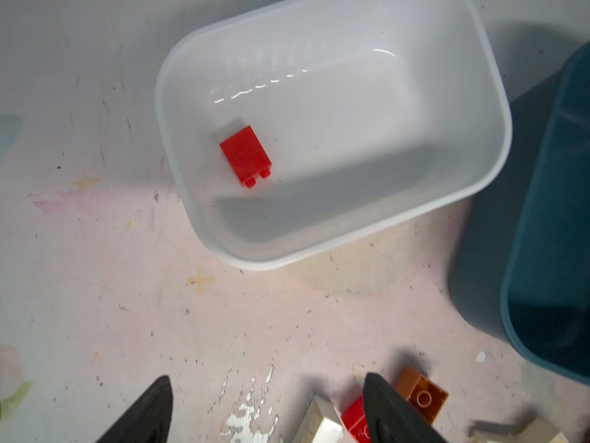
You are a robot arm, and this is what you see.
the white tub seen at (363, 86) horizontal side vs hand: right
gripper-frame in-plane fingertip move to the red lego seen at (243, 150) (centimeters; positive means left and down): +1.9, -5.5
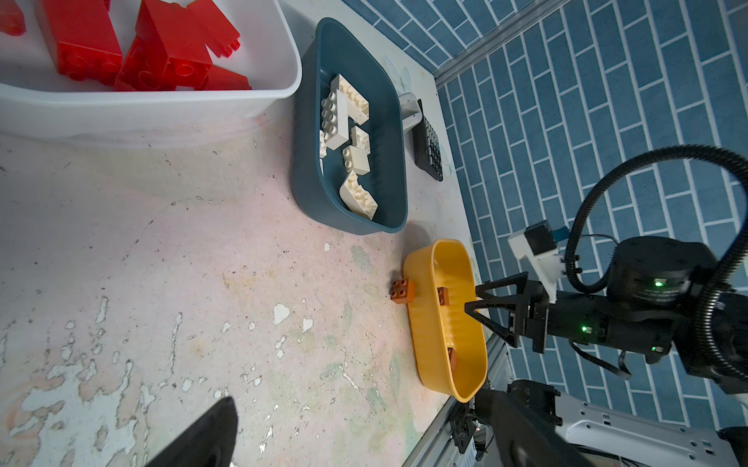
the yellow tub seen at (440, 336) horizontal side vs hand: right
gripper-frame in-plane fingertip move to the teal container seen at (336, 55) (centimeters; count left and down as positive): +3.5, -15.6
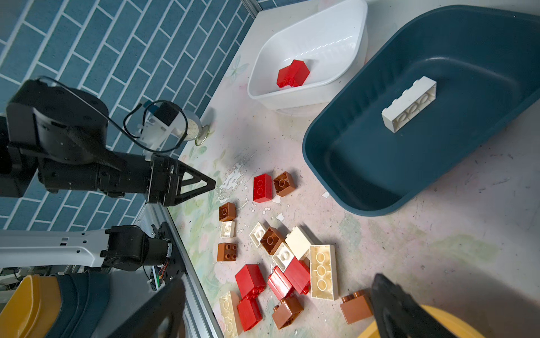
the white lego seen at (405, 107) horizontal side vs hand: right
